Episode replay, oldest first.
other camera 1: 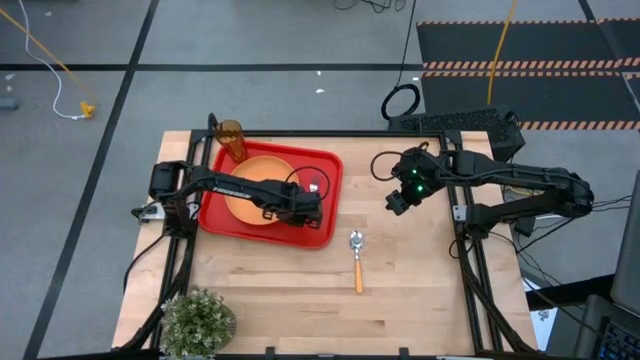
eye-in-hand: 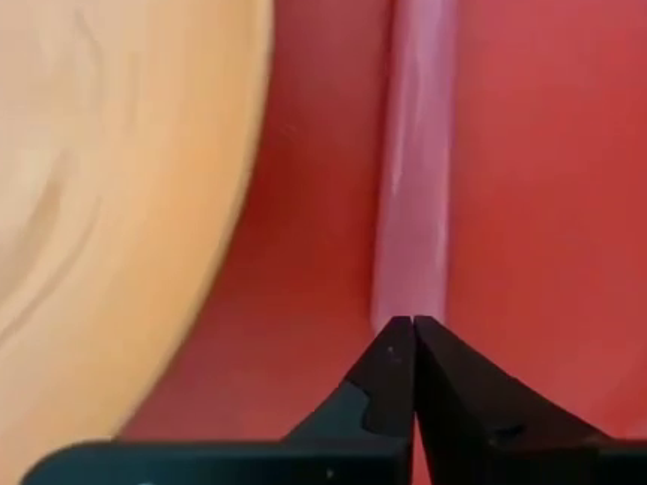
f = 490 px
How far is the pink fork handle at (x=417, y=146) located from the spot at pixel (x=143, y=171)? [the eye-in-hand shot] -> ~2.6 inches
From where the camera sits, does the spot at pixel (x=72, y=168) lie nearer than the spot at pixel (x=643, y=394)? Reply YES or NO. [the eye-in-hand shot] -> YES
